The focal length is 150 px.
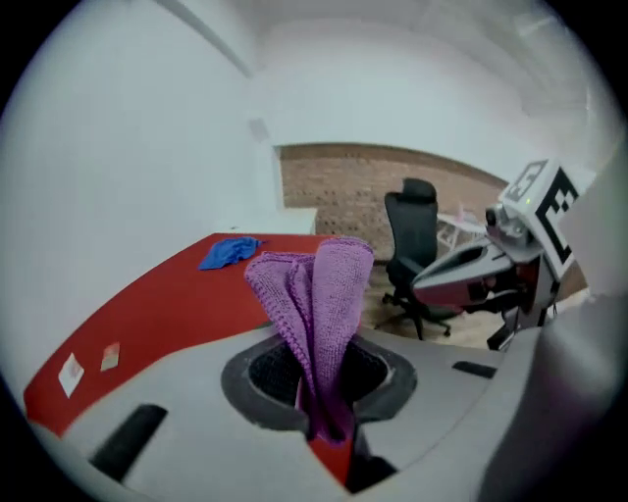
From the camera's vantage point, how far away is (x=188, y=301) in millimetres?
311

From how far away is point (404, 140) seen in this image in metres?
1.191

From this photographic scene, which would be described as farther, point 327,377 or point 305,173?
point 305,173

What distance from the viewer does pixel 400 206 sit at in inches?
38.35

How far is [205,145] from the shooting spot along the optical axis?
25.76 inches

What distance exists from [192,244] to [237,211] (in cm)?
50.4

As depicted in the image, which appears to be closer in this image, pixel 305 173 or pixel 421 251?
pixel 421 251

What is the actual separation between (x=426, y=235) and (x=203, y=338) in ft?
4.503

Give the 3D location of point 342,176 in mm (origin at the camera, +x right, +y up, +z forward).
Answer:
(321, 816, 1557)

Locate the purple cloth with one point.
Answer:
[319, 300]

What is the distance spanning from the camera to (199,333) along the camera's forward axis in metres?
0.235

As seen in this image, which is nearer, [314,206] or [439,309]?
[439,309]

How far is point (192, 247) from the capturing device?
618 mm

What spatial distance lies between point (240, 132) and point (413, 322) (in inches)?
85.94

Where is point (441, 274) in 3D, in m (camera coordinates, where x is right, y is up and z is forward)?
(0.131, -0.026, 0.124)

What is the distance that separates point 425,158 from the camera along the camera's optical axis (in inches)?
52.08

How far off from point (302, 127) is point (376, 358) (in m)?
1.741

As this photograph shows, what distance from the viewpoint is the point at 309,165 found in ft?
5.049
